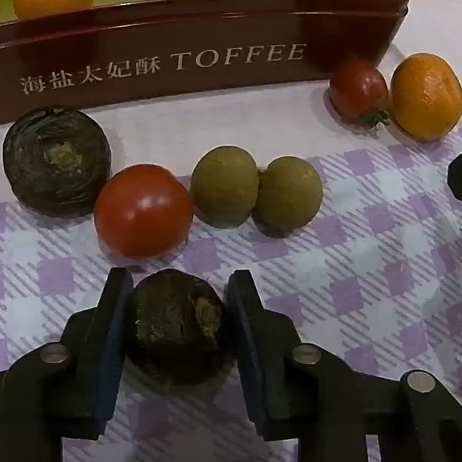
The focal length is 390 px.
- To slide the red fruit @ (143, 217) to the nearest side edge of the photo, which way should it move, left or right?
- left
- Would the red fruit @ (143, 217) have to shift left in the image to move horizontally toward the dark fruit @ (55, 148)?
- yes
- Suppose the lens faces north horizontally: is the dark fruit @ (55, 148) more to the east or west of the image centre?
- west
